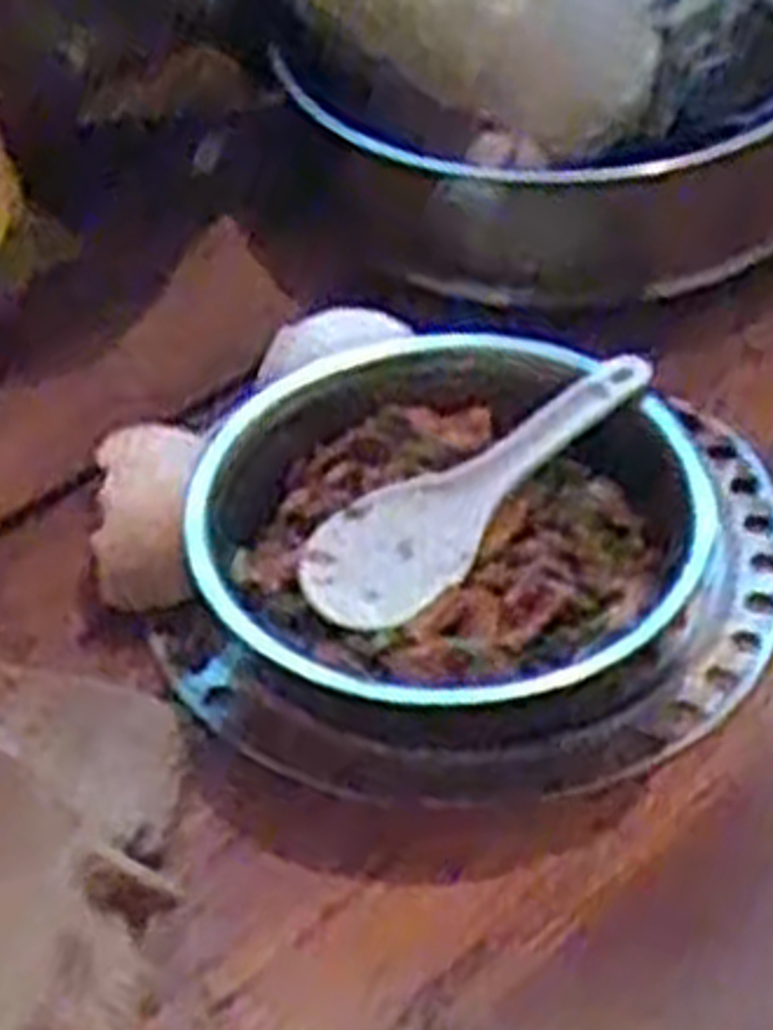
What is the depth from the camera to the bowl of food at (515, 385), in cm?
81.2
